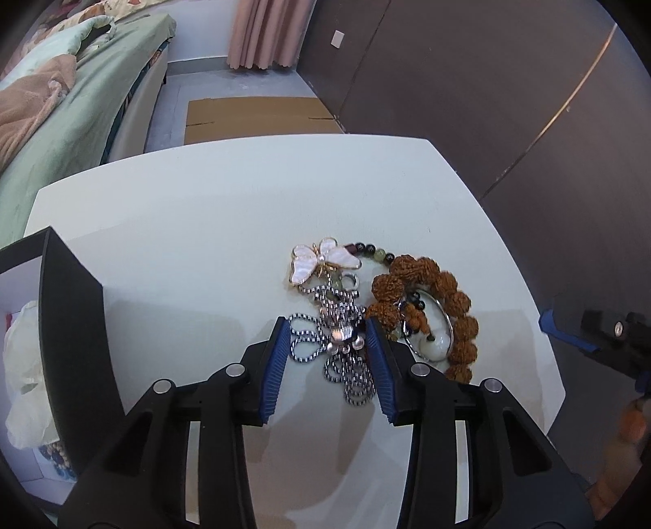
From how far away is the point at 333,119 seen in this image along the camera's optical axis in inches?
42.48

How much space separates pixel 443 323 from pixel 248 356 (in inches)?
5.05

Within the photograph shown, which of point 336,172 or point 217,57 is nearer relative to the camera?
point 336,172

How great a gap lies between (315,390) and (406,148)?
0.832 feet

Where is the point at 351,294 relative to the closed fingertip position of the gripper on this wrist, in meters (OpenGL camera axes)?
(0.015, 0.015, -0.012)

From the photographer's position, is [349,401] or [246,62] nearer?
[349,401]

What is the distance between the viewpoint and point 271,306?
131 millimetres

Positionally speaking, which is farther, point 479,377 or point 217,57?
point 217,57

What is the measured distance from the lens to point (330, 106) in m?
1.080

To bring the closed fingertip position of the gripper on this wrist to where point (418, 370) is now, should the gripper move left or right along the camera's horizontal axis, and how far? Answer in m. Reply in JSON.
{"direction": "right", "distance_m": 0.031}

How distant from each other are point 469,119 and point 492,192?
0.209 m

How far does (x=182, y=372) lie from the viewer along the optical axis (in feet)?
0.326

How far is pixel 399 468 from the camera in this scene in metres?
0.102

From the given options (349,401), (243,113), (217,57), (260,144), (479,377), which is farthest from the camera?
(217,57)

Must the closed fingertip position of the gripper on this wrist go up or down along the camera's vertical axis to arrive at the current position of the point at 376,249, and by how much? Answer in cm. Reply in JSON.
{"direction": "up", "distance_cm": 4.2}

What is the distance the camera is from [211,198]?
0.495 ft

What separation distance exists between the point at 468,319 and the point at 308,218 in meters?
0.129

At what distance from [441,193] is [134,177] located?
276 millimetres

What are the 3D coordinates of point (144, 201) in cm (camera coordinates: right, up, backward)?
(-12.3, 4.0, -13.4)

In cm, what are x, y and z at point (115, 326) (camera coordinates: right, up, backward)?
(-11.3, -3.6, -9.5)

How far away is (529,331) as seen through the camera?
17.7cm

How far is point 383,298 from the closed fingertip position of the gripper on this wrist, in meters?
0.035

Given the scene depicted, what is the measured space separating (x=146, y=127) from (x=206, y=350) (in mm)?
862

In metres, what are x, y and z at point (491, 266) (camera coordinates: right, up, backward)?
(0.157, -0.005, -0.200)

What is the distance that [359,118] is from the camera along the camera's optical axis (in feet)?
3.016

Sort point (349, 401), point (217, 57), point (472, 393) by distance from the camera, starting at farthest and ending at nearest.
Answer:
point (217, 57) > point (349, 401) > point (472, 393)

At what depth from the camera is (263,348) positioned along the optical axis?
0.095 metres
